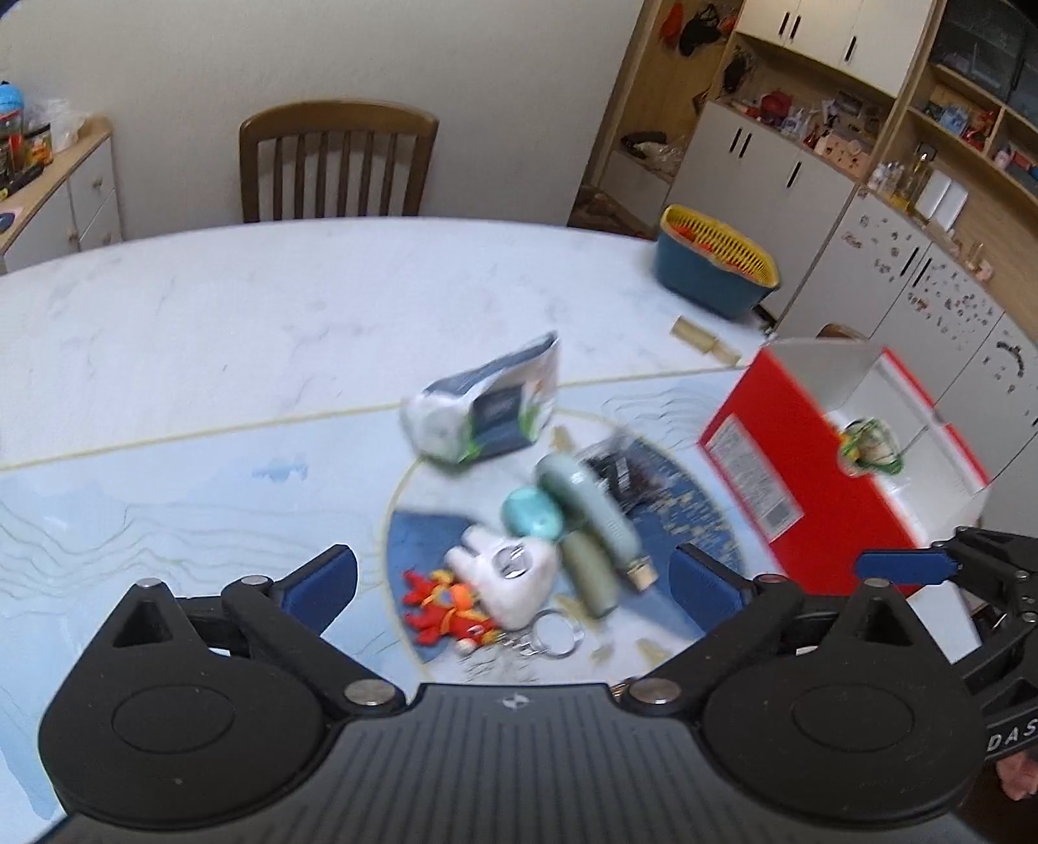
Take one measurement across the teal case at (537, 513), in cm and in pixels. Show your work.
True size ≈ 3.7 cm
Opposite edges: (501, 508), (563, 517)
Size in pixels = √((563 - 501)² + (517 - 508)²) = 63 px
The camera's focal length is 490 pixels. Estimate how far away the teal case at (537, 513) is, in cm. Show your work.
Depth = focal length · true size / size in pixels = 490 · 3.7 / 63 = 28.8 cm
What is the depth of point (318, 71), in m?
0.804
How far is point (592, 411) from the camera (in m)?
0.391
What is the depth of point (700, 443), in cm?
39.0
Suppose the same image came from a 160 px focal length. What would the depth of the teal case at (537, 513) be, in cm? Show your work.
Depth = focal length · true size / size in pixels = 160 · 3.7 / 63 = 9.4 cm
